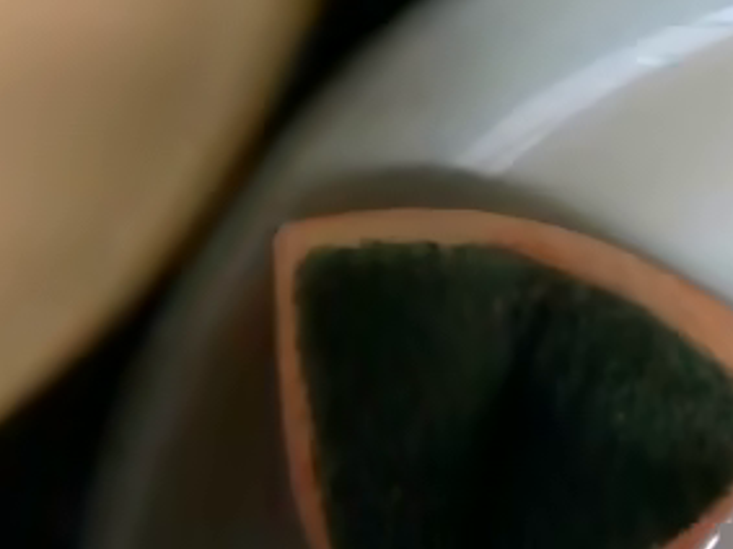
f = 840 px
In this photo, of the point at (521, 340) and the point at (89, 151), the one closer to the camera is the point at (521, 340).
In this photo, of the point at (439, 475) and the point at (172, 151), the one closer to the camera is the point at (439, 475).
The vector from the point at (439, 475) to the point at (89, 151) has a length of 6.0 cm.
The z-distance from the camera to the point at (224, 410) is 9.8 cm.
Seen from the camera, the point at (255, 255) lies at a depth of 9.7 cm.
The estimated distance from the point at (521, 340) to the point at (255, 255) is 3.2 cm.
Going straight from the point at (299, 534) to the point at (224, 410) covers 1.7 cm.
